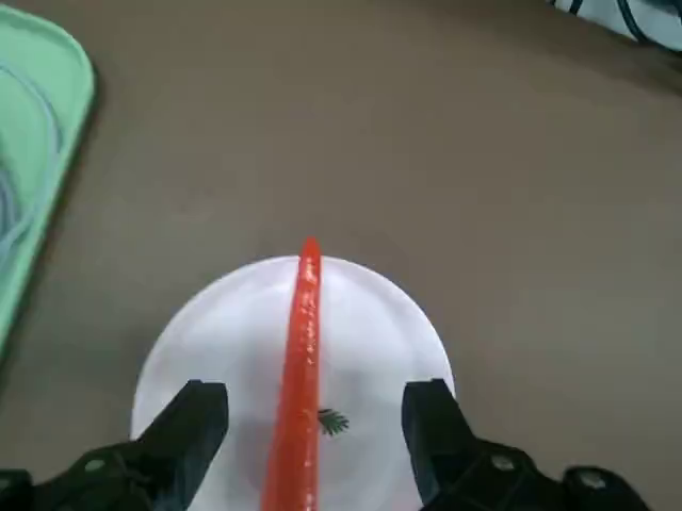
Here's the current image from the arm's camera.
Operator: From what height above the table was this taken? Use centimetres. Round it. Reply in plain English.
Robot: The lens's height over the table is 26 centimeters.
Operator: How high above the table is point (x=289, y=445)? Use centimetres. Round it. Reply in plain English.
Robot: Measured up from the table, point (x=289, y=445) is at 2 centimeters.
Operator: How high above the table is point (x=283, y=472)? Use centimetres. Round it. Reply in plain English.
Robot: Relative to the table, the height of point (x=283, y=472) is 2 centimeters.
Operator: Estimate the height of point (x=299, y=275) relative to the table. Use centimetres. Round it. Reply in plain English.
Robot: Point (x=299, y=275) is 2 centimeters above the table.
